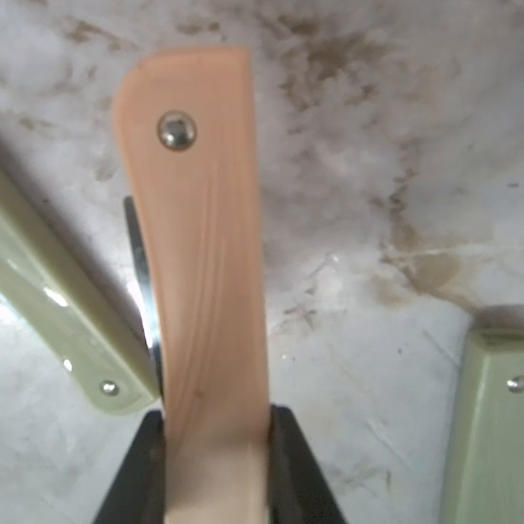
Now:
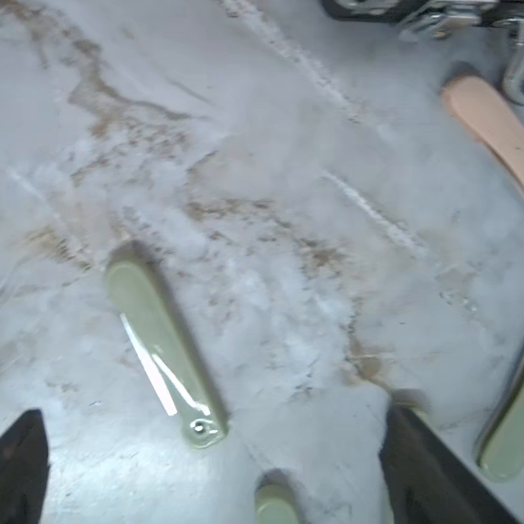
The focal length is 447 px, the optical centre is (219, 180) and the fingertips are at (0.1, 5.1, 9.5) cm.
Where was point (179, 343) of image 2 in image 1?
[37, 258]
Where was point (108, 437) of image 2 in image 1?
out of view
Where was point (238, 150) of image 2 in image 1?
out of view
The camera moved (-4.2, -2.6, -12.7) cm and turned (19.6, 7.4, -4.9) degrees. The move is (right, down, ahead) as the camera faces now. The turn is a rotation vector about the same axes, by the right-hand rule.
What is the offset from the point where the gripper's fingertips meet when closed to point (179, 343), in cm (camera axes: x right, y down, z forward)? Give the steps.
Same point in image 1: (37, 258)
Lens distortion: small
With the camera's turn undone = (37, 258) rotated by (-19.6, -7.4, 4.9) degrees = (-79, 422)
Parallax in x = -79 - 179 = -258 px
Pixels from centre = -79 - 219 = -298 px
Depth = (focal length * move right - pixels from centre * move ahead) / parallax = (447 * (-4.2) - (-298) * (-12.7)) / (-258) = (-1877.4 - 3784.6) / (-258) = -5662 / (-258) = 21.9 cm
Right of the camera ≈ -1.9 cm
Down from the camera ≈ 7.5 cm
From the fingertips = (right, down, depth) - fingertips = (-1.9, 7.5, 21.9) - (0.1, 5.1, 9.5) = (-2.0, 2.4, 12.4) cm
Between the fingers? no
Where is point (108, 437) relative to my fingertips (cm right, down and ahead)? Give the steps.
Same point in image 1: out of view, so can't triangulate
Depth by eye ≈ 22.8 cm
Right of the camera ≈ -5.7 cm
Down from the camera ≈ 12.2 cm
From the fingertips = (right, down, depth) - fingertips = (-5.7, 12.2, 22.8) - (0.1, 5.1, 9.5) = (-5.8, 7.1, 13.3) cm
Between the fingers? no
